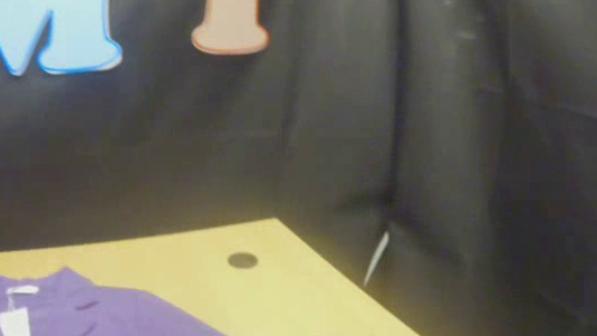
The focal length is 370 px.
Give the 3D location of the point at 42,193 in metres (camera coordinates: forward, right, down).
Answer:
(0.533, -0.464, 0.049)

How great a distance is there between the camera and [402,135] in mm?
716

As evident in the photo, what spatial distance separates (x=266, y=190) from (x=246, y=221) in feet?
0.294

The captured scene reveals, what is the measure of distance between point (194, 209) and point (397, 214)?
0.432 m

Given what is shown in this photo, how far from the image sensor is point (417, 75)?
2.149 ft

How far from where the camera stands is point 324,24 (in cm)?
68.0

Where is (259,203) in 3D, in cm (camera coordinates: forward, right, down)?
(76.9, -8.4, 8.8)

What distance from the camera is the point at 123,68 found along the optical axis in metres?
0.553

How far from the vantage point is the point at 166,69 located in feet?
1.946

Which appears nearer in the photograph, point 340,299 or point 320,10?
point 340,299

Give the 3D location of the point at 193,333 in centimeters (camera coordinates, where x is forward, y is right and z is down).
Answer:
(38.7, -12.4, 23.3)

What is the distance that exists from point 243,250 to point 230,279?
0.101 meters

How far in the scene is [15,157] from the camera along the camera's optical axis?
1.614 feet

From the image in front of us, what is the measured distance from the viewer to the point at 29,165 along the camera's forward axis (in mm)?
509

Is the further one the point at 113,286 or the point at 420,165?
the point at 420,165

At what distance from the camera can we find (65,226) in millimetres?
568

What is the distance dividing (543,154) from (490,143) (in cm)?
10.5

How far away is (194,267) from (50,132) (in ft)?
1.226

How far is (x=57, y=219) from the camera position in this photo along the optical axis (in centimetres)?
55.8

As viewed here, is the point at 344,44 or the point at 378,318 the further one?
the point at 344,44

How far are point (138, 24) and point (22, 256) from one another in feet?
1.720
